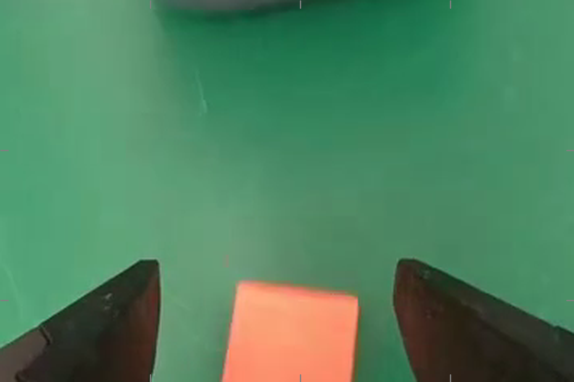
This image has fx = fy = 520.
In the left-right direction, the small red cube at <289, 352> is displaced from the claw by 3 millimetres to the right.
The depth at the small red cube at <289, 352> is 121 millimetres.
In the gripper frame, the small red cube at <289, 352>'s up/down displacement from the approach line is 19 millimetres down.
